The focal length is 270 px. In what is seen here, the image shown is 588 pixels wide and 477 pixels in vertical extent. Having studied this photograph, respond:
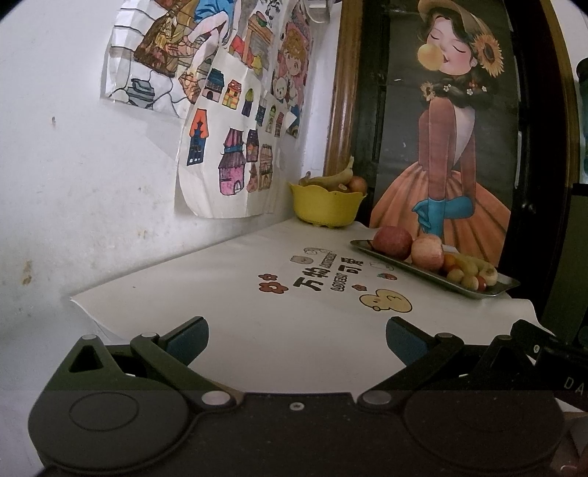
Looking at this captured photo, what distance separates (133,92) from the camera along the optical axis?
206 millimetres

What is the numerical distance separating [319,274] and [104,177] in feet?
0.912

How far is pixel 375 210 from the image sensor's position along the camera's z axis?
1048 millimetres

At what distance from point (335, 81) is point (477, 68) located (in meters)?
0.683

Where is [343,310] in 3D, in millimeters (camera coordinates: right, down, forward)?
(46, 56, 260)

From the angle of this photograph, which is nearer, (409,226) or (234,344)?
(234,344)

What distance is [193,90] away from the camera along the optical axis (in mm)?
294

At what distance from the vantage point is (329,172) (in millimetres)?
840

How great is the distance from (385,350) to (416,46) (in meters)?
1.216

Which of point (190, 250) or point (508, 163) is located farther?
point (508, 163)

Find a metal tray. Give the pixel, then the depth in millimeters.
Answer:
(493, 290), 330 millimeters

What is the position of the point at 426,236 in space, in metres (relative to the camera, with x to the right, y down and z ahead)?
(0.211, -0.027, 0.412)

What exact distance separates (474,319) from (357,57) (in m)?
0.869

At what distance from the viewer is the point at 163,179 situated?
0.294 m

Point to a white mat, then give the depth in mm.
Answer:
(235,293), 264 mm

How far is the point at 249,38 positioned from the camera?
368 mm

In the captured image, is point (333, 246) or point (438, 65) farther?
point (438, 65)

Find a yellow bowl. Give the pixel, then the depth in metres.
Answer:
(325, 207), 0.681 metres

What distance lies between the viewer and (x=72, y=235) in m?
0.185

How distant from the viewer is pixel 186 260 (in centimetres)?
32.9
